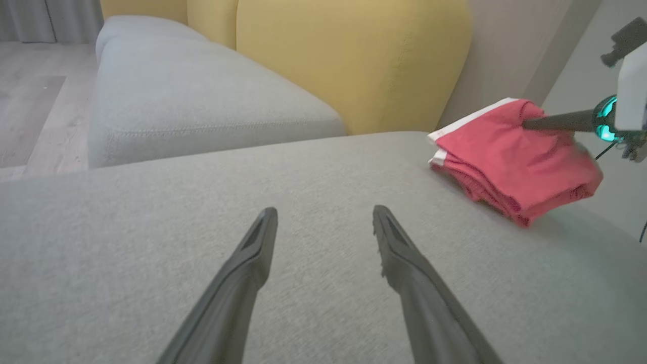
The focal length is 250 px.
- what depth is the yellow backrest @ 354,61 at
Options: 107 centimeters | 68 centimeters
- 68 centimeters
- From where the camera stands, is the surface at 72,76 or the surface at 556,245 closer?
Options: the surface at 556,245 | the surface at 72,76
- the surface at 556,245
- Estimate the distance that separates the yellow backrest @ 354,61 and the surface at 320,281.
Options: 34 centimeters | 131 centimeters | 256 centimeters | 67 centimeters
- 67 centimeters
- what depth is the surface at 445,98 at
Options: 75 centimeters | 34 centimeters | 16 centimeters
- 75 centimeters
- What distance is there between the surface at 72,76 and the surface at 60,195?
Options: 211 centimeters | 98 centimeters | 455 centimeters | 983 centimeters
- 211 centimeters
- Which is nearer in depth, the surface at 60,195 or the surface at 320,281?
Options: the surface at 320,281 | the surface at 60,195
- the surface at 320,281
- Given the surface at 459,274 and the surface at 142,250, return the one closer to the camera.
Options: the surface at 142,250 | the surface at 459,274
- the surface at 142,250
